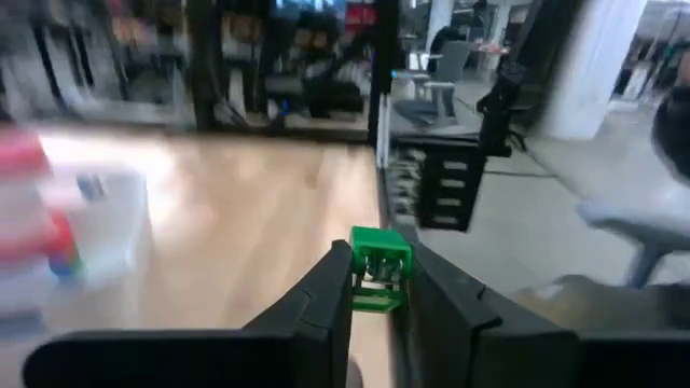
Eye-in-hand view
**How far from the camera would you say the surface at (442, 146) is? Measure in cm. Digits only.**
73.4

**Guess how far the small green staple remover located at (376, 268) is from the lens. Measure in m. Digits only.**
0.099

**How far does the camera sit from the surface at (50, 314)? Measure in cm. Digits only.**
21.3

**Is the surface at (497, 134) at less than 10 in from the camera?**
no

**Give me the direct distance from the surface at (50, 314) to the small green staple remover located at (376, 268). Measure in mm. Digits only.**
228

